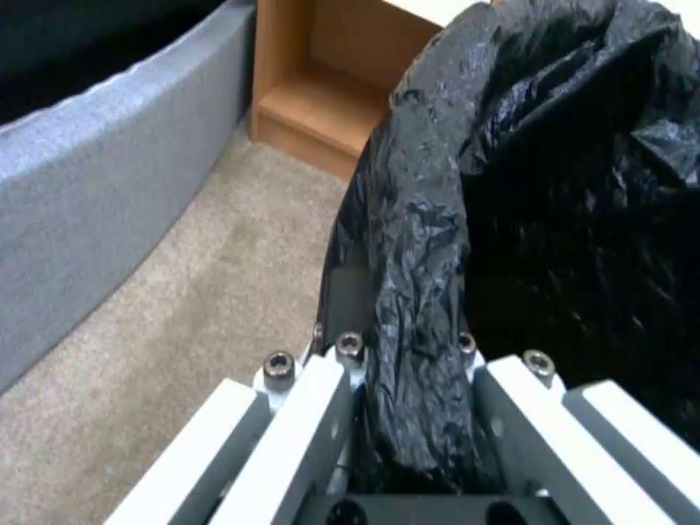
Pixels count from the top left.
(1) Is the surface at (158,52) nearer the camera than the surface at (39,347), or is it the reverse?
Solution: The closer one is the surface at (39,347).
(2) Is the surface at (179,367) nearer the camera than the surface at (550,415), or is it the reverse?
Solution: The closer one is the surface at (550,415).
(3) Is the surface at (324,227) nearer the camera than the surface at (645,116), or is it the reverse?
Solution: The closer one is the surface at (645,116).
(4) depth of the surface at (599,98)
Give it in millimetres. No need to be exact.
Solution: That's 164 millimetres.
